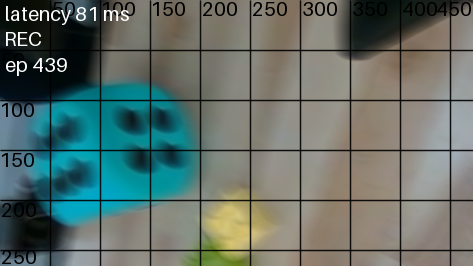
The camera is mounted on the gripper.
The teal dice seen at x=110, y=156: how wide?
10.6 centimetres.
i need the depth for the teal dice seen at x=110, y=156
25.6 centimetres.
